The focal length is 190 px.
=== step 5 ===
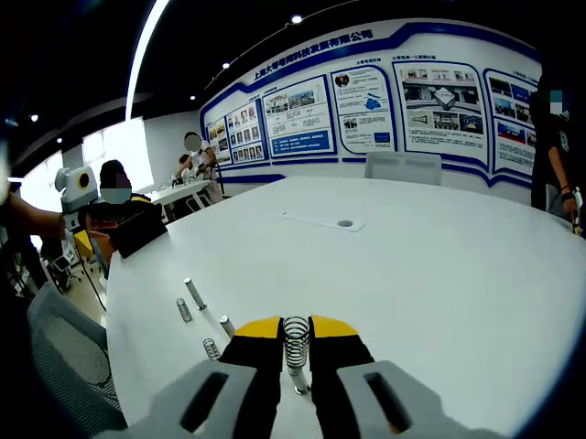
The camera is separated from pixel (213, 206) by 875 mm.
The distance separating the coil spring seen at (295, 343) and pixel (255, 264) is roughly 279 mm.
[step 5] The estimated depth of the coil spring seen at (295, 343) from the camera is 103 mm.
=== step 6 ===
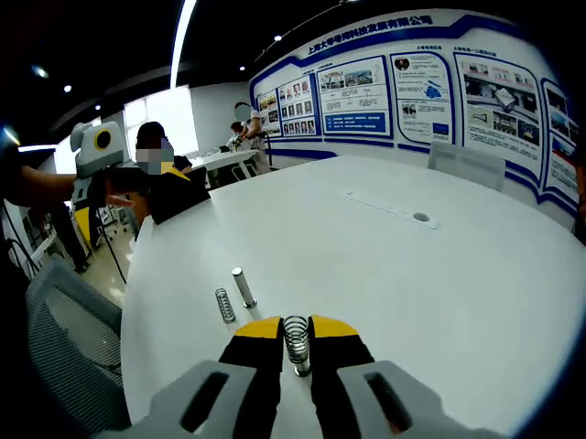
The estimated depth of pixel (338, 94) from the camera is 2158 mm.
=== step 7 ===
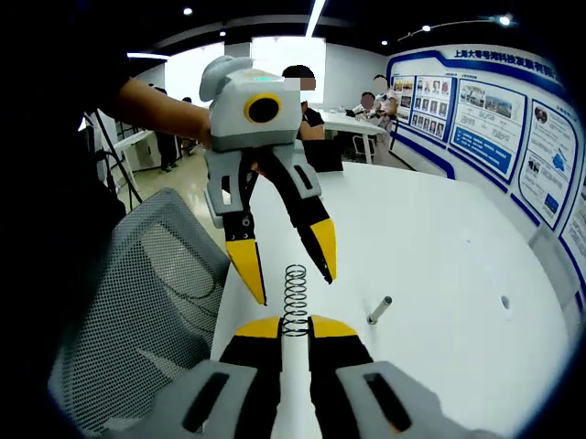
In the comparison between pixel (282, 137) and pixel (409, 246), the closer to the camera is pixel (282, 137).
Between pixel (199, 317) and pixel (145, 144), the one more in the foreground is pixel (199, 317).
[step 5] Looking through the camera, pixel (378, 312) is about 222 mm away.
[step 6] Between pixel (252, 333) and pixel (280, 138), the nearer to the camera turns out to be pixel (252, 333).
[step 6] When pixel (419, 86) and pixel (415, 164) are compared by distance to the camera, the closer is pixel (419, 86).
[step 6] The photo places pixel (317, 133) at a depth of 2810 mm.
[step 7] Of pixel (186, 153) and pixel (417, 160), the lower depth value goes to pixel (417, 160).
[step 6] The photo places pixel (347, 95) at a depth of 2050 mm.
